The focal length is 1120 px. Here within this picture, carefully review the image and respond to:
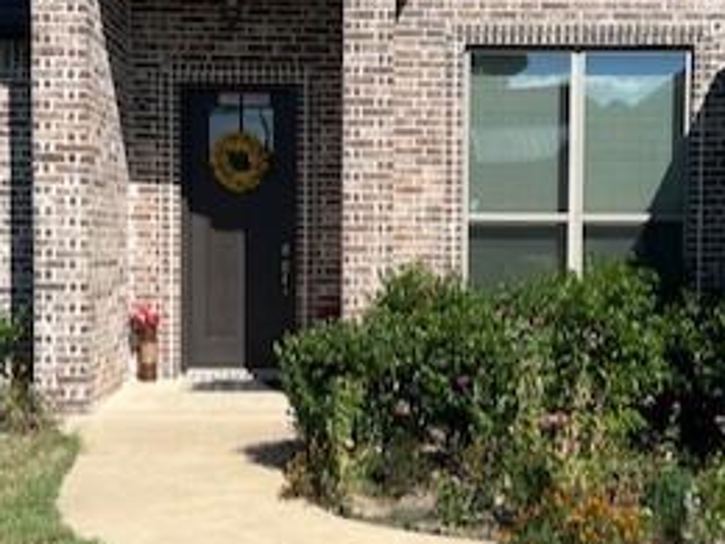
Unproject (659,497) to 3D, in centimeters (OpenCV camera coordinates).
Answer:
(156, 118, 584)

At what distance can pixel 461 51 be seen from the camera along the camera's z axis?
32.9 ft

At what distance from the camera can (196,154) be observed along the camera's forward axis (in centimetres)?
1108

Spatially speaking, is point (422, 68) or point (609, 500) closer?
point (609, 500)

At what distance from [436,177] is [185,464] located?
373 cm

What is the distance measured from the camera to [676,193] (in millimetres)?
10114

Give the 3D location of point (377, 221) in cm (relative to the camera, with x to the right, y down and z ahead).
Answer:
(13, -41, 906)

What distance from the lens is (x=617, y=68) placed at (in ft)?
33.0

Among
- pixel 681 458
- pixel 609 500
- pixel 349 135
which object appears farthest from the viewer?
pixel 349 135

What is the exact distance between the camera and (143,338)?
1098 cm

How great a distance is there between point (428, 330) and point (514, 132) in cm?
370

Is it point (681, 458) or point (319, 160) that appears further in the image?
point (319, 160)

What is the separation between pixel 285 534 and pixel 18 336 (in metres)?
4.22

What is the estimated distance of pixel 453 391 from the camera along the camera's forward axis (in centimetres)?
674

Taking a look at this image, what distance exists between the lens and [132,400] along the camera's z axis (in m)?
10.1

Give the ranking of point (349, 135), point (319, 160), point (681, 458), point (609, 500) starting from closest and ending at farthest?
point (609, 500), point (681, 458), point (349, 135), point (319, 160)

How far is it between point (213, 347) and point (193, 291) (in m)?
0.59

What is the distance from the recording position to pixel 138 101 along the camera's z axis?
1085 centimetres

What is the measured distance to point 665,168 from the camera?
10086 mm

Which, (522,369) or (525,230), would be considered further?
(525,230)

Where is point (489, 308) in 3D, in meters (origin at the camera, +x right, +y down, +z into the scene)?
(0.82, 0.23, 7.23)

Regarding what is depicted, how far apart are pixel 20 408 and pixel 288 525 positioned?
3.81m

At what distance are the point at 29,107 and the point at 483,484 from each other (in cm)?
614
